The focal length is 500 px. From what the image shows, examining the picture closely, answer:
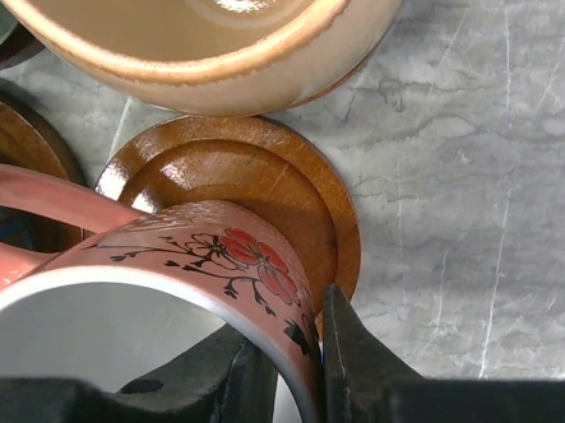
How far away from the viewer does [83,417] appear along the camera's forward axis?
0.116 ft

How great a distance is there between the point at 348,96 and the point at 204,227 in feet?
0.288

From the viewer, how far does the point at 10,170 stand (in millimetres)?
143

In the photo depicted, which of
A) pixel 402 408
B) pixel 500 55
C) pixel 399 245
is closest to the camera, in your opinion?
pixel 402 408

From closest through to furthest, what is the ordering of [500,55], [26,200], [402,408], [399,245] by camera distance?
[402,408]
[26,200]
[500,55]
[399,245]

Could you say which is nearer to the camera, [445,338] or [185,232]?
[185,232]

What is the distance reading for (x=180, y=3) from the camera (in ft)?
0.557

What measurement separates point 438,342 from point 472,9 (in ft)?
0.443

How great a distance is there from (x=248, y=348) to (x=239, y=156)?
4.23 inches

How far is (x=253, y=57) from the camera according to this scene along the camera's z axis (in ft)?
0.313

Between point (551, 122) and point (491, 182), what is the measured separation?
0.031 m

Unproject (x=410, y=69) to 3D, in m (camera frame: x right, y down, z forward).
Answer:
(0.048, -0.053, 0.186)

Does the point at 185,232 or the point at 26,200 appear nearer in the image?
the point at 185,232

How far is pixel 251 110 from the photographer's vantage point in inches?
5.05

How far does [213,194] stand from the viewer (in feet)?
0.645

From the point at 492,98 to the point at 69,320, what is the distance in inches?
6.33

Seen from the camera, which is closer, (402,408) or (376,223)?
(402,408)

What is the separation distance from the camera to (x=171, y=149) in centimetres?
19.3

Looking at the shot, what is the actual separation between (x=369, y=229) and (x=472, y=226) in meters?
0.042

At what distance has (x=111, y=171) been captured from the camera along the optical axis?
19.6 centimetres

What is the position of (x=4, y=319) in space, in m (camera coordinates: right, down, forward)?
(-0.056, 0.022, 0.104)

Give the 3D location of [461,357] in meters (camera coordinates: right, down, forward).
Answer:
(0.079, 0.065, 0.215)

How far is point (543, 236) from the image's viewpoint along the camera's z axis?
19.8 centimetres
